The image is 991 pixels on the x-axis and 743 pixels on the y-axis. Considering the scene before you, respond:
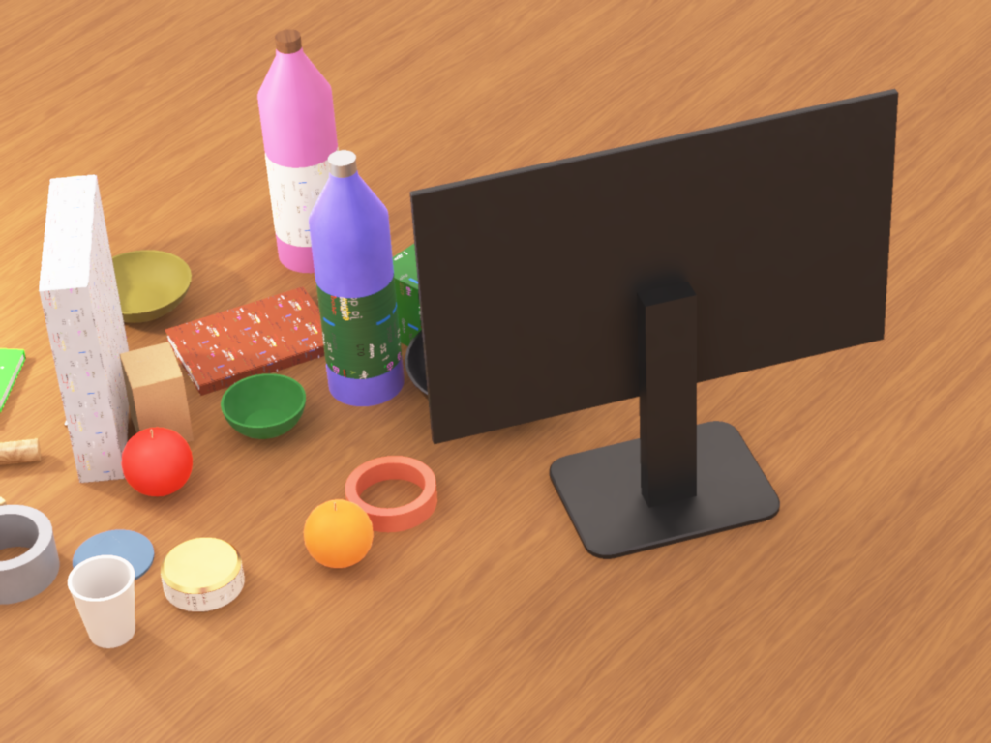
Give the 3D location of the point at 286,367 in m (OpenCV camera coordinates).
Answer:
(-0.245, -0.005, 2.844)

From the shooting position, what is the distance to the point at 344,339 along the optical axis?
272.4 cm

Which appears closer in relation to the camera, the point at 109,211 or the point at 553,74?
the point at 109,211

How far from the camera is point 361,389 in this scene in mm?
2765

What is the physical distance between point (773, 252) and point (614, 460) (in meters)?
0.33

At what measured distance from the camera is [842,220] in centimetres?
248.0

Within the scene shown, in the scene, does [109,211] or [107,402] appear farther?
[109,211]

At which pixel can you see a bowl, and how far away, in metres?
(150, 283), 2.982 metres

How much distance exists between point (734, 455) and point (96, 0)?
1.39m

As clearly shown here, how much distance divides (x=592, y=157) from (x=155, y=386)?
2.048 feet

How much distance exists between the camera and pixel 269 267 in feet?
9.86

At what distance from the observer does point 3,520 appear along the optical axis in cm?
259.8

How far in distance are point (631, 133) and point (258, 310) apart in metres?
0.60

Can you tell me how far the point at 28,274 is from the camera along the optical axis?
302.2 cm

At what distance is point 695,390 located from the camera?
99.32 inches

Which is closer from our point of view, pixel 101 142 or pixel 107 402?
pixel 107 402

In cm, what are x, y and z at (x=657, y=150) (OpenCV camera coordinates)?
(15.8, -21.5, 235.9)

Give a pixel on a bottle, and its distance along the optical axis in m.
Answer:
(355, 287), 2.676 m

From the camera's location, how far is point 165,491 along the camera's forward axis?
8.688ft
